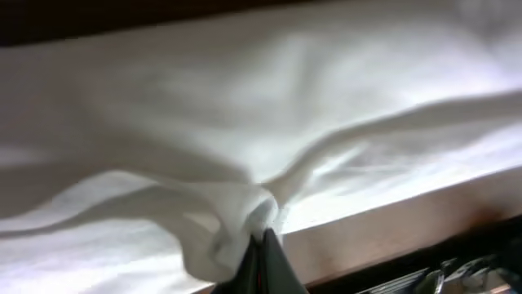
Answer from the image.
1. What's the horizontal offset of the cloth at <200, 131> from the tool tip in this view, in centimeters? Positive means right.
-2.6
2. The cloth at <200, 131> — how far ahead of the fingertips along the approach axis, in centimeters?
3.6
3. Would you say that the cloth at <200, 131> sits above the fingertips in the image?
yes
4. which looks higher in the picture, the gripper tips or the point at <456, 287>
the gripper tips
